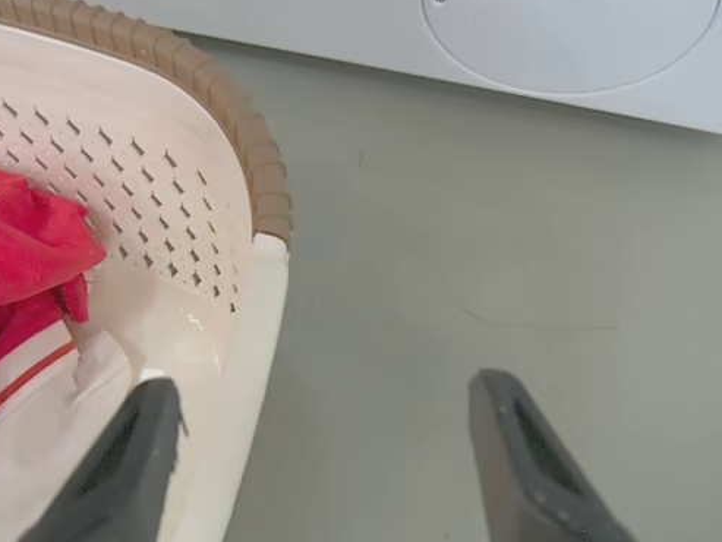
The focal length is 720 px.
Q: By what amount is the point at (397, 37) deeper than the handle at (252, 361)?
A) 75 mm
B) 145 mm
A: B
Q: I want to know how far the point at (289, 429) is from the camera.
A) 325 mm
B) 112 mm
C) 191 mm
A: A
Q: If you measured straight from the point at (397, 37) to the handle at (252, 361) with a ruler, what would you get?
A) 31 mm
B) 57 mm
C) 195 mm
D) 106 mm
A: C
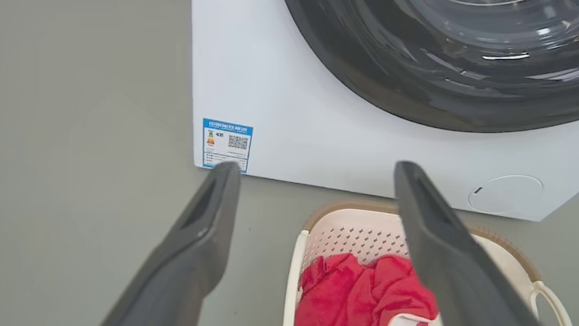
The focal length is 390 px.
Q: By what amount is the point at (9, 156) deeper than the basket at (356, 230)?
A) 195 mm
B) 78 mm
C) 123 mm
A: B
Q: I want to know how far the point at (357, 89) is from the camera.
A) 199 mm
B) 434 mm
A: B
Q: If you measured straight from the point at (530, 66) to the basket at (356, 230) with a ruler, what would you get?
A) 657 mm
B) 991 mm
C) 289 mm
D) 435 mm
A: C
